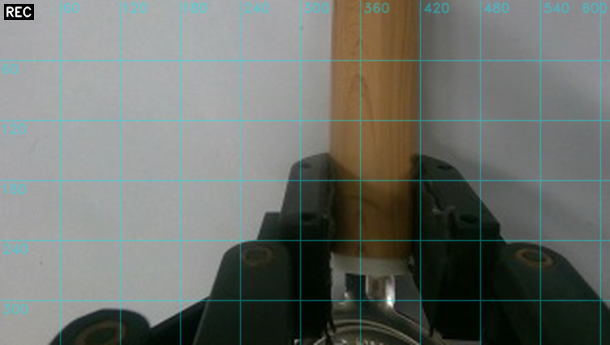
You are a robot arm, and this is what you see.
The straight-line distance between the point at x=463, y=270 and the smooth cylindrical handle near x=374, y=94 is 0.040 m.
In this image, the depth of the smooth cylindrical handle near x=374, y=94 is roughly 0.089 m.
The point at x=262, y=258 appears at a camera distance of 0.072 m.
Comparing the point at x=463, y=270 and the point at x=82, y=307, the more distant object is the point at x=82, y=307.
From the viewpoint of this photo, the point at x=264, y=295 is 0.063 m away.
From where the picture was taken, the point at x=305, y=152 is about 0.125 m away.
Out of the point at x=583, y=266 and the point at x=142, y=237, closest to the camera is the point at x=583, y=266.
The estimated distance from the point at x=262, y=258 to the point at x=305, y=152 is 0.057 m.
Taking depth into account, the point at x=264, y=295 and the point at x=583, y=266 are 0.091 m apart.
